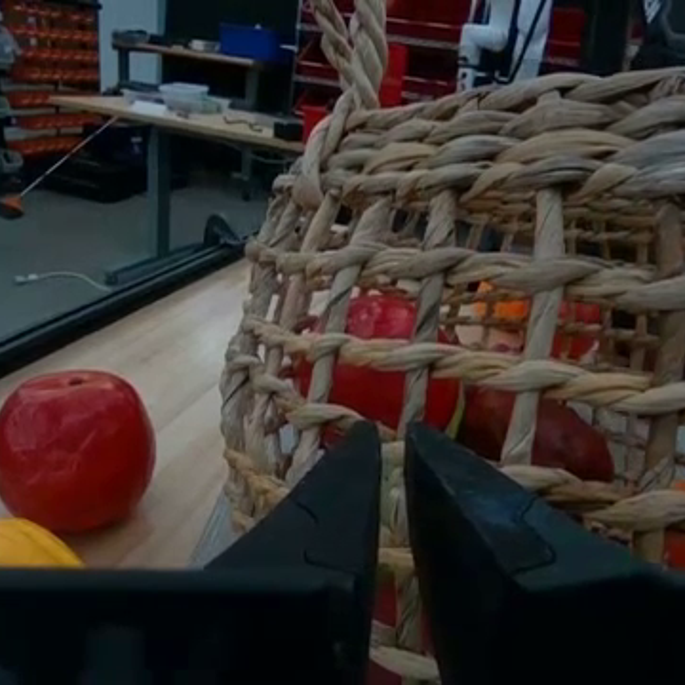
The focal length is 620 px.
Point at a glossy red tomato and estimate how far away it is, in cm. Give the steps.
Position in the image: (71, 446)
Edge pixels: (73, 371), (73, 529)
Apparent size = 529 − 371 = 158 px
True size ≈ 7.9 cm
Depth = focal length × true size / apparent size = 620 × 7.9 / 158 = 31.0 cm
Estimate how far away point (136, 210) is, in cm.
381.2
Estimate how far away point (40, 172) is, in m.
3.789
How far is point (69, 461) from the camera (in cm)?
29.5
